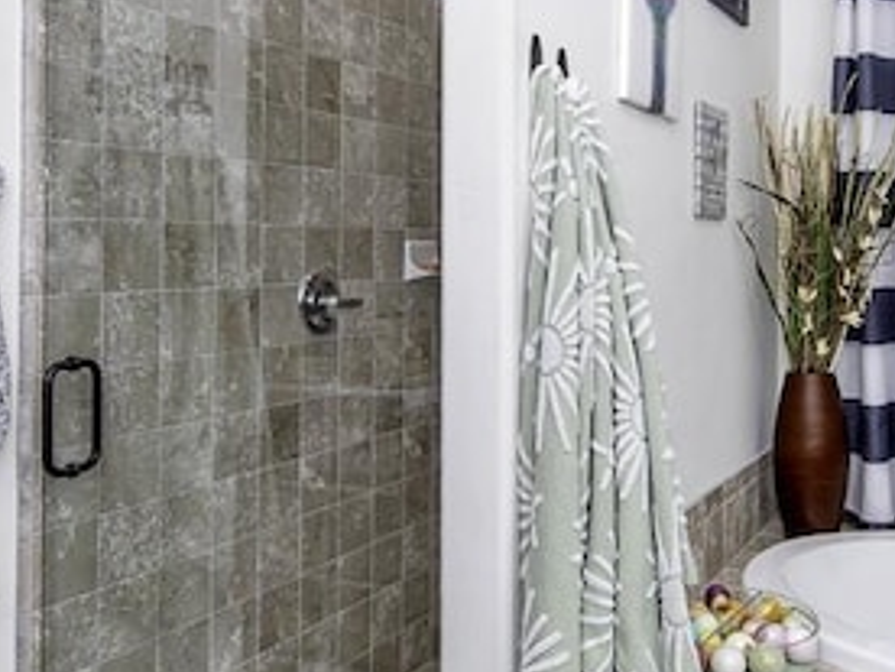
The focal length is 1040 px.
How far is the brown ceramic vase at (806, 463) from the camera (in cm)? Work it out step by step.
Endpoints: (810, 371), (810, 535)
Physical size ≈ 36.9 cm
Apparent size = 535 - 371 = 164 px
Depth = focal length × physical size / apparent size = 1040 × 36.9 / 164 = 234.0 cm
